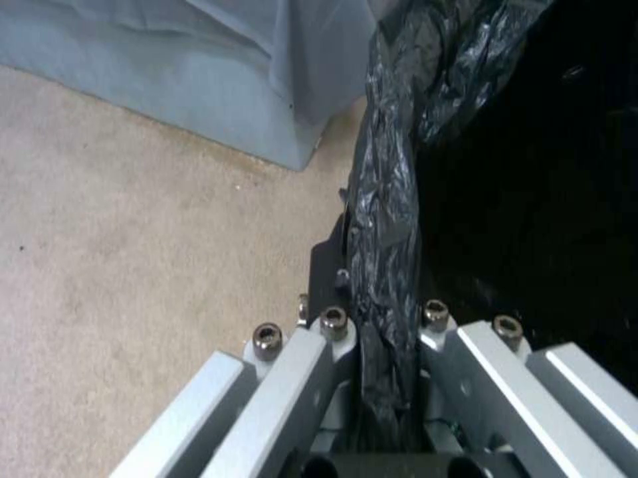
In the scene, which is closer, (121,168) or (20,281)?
(20,281)

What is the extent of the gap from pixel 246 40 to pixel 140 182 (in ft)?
1.028

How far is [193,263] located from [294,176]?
0.197 metres

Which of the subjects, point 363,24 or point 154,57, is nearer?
point 363,24

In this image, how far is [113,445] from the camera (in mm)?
403

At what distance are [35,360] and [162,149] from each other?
0.329 metres

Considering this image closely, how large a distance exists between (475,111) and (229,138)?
0.507 metres

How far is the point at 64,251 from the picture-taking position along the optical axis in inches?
21.49

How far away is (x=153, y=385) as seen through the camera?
1.417 feet

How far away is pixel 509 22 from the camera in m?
0.135

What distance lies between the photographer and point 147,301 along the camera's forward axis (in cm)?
48.9

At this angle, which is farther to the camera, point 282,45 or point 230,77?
point 230,77

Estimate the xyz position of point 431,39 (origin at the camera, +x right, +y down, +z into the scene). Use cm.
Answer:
(4.7, -6.4, 13.4)

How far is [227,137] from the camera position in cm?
58.9

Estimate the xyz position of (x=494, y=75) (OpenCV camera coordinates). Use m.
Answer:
(0.078, -0.056, 0.143)

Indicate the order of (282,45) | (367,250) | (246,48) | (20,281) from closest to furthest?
1. (367,250)
2. (282,45)
3. (246,48)
4. (20,281)

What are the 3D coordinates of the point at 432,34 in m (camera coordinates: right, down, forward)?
(0.047, -0.066, 0.134)

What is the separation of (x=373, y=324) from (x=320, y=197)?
440 millimetres

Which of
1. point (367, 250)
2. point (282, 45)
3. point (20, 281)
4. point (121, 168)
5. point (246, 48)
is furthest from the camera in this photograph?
point (121, 168)

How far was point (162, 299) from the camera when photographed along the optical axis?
0.488m

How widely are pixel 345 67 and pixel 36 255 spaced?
1.832 feet

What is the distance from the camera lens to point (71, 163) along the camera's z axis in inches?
25.22

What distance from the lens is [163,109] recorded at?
627mm
